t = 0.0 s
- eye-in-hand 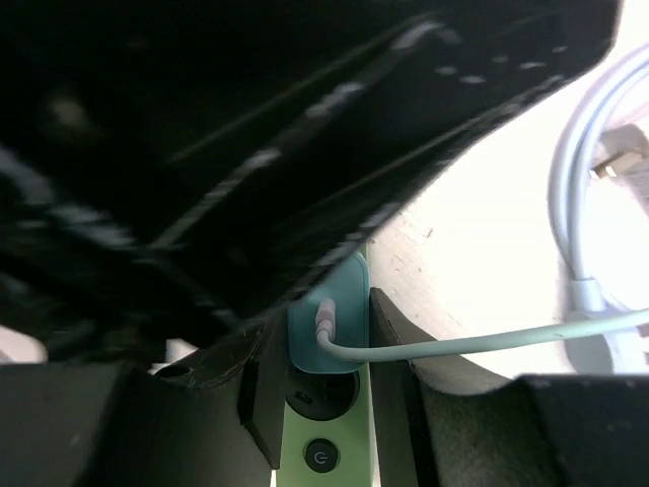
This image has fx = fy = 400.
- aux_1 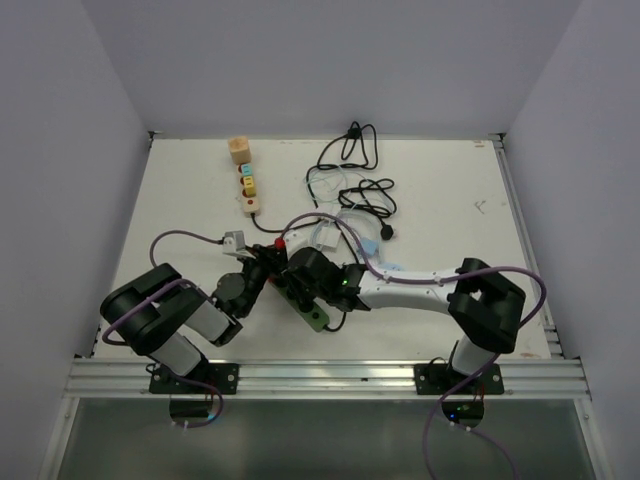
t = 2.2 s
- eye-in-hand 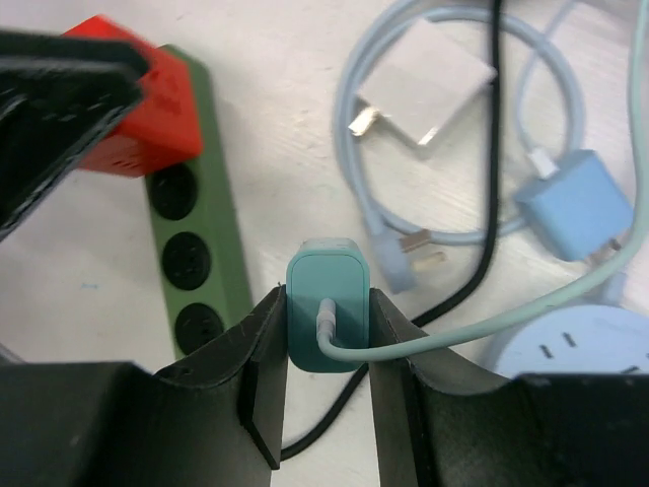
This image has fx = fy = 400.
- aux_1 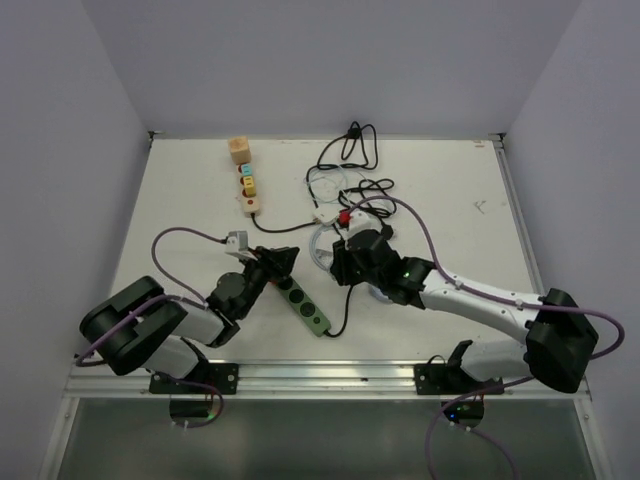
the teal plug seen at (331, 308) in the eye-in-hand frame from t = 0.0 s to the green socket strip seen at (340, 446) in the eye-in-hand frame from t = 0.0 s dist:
79 mm
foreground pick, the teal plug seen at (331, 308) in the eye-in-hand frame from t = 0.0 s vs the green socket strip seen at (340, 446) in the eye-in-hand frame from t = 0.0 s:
the teal plug
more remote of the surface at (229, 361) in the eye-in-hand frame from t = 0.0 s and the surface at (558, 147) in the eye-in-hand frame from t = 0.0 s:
the surface at (558, 147) in the eye-in-hand frame from t = 0.0 s
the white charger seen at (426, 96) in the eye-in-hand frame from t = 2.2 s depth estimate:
218 mm
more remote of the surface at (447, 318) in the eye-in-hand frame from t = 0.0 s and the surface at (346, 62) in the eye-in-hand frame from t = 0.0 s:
the surface at (447, 318) in the eye-in-hand frame from t = 0.0 s
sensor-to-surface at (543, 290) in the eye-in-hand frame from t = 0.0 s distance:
201 mm
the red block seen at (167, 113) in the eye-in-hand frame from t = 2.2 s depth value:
211 mm
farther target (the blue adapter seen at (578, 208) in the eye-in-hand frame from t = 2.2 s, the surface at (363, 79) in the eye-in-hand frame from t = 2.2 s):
the surface at (363, 79) in the eye-in-hand frame from t = 2.2 s
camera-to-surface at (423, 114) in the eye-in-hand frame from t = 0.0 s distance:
62 mm
